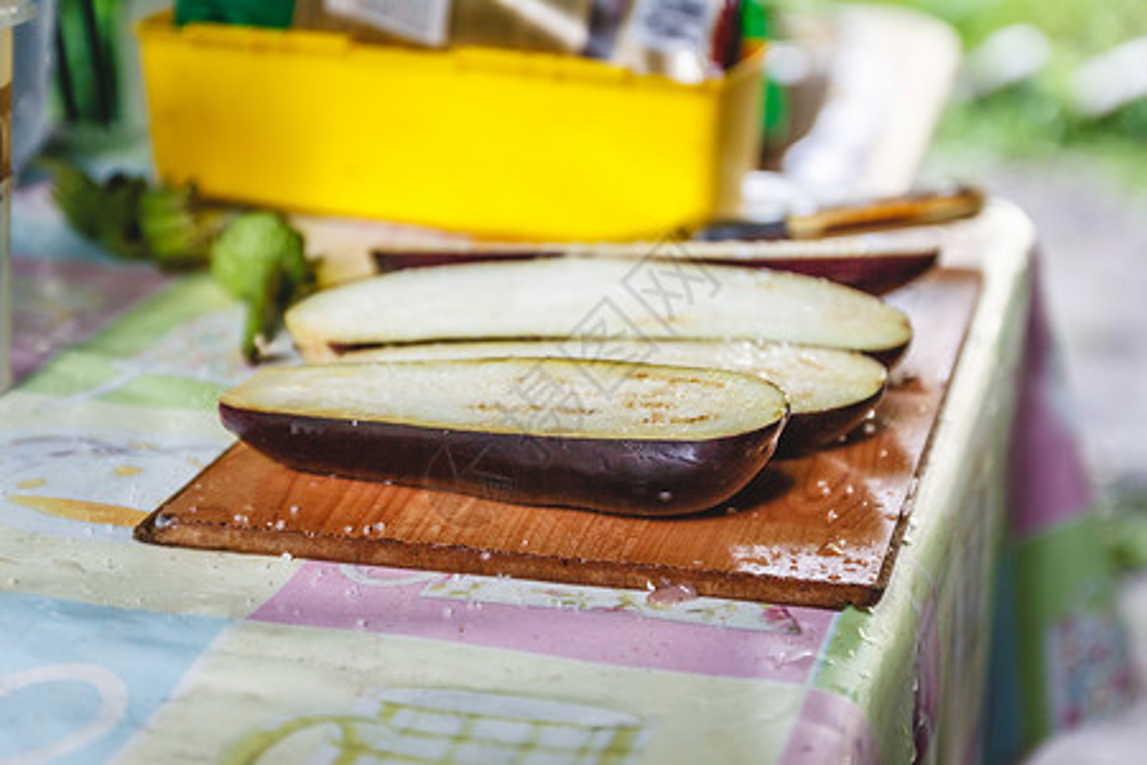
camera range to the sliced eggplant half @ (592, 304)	71.9 cm
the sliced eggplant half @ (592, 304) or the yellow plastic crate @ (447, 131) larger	the yellow plastic crate
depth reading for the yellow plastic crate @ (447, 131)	89.4 cm
